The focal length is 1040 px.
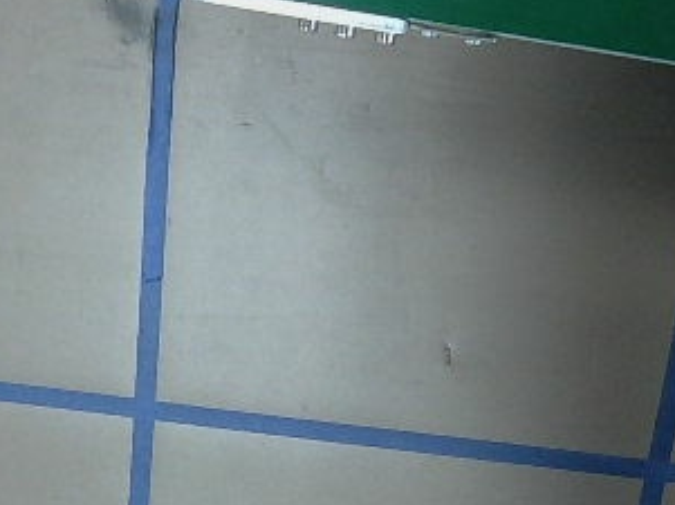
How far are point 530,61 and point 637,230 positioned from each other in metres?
0.088

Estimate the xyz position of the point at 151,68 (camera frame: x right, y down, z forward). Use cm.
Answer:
(-8.1, -8.0, 45.0)

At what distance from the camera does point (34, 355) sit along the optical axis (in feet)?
1.602

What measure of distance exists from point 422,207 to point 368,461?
0.125 meters

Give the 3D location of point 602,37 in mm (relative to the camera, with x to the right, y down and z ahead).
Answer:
(93, -75, 365)

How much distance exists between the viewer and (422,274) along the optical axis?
0.469 meters

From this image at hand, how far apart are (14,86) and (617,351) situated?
29.5 centimetres

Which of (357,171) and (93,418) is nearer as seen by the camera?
(357,171)

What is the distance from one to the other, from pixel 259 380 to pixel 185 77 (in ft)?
0.473

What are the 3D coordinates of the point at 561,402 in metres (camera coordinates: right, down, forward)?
(0.103, 0.069, 0.481)

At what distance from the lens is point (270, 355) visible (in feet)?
1.583

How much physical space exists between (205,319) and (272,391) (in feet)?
0.153

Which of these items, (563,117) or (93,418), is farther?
(93,418)

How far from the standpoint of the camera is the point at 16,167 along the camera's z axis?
0.465 meters

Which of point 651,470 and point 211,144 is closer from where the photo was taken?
point 211,144

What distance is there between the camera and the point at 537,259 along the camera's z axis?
1.523 ft

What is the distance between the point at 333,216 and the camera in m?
0.464

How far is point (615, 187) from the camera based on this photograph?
1.490ft

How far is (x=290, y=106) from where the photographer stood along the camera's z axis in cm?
45.2

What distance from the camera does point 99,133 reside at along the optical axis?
1.506 ft

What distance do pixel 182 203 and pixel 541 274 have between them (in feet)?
0.538
